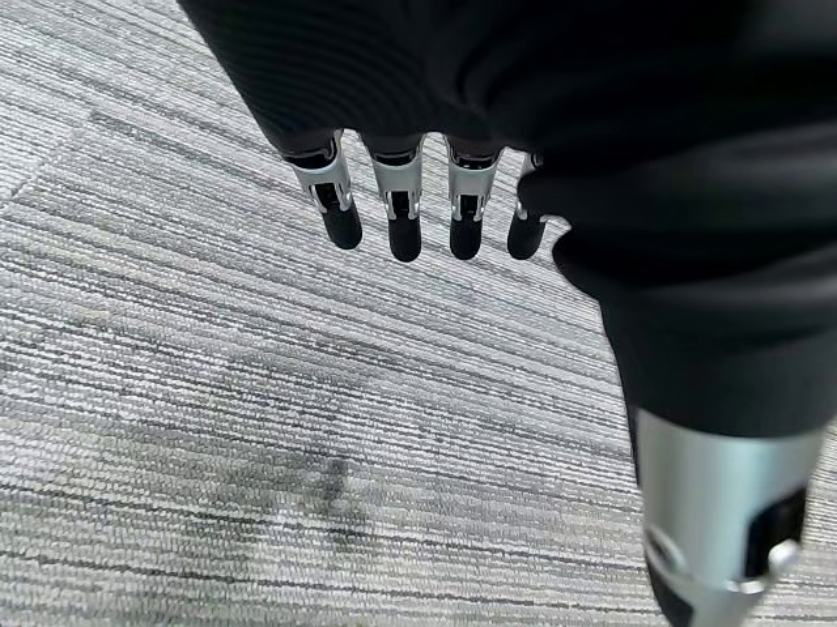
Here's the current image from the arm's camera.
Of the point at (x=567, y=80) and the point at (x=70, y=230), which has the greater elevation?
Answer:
It's the point at (x=567, y=80).
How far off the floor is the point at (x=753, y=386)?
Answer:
Its height is 247 mm.
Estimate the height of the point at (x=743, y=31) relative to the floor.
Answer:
Its height is 271 mm.
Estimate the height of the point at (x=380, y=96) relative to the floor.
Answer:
It's 230 mm up.
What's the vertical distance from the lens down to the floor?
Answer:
The camera is at 275 mm.
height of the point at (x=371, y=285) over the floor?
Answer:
Its height is 0 mm.
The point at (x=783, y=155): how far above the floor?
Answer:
It's 266 mm up.
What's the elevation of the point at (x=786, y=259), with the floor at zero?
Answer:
Its height is 260 mm.
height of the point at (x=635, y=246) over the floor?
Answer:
It's 249 mm up.
